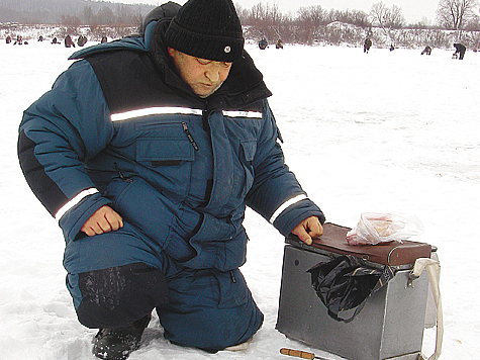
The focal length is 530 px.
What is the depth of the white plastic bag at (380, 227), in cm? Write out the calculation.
Opposite edges: (347, 231), (423, 231)
Actual size ≈ 25.4 cm
Apparent size = 423 - 347 = 76 px
Depth = focal length · actual size / apparent size = 530 · 25.4 / 76 = 177.1 cm
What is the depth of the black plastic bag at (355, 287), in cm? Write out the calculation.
Opposite edges: (386, 266), (334, 319)
Actual size ≈ 23.5 cm
Apparent size = √((386 - 334)² + (319 - 266)²) = 74 px
Depth = focal length · actual size / apparent size = 530 · 23.5 / 74 = 168.3 cm
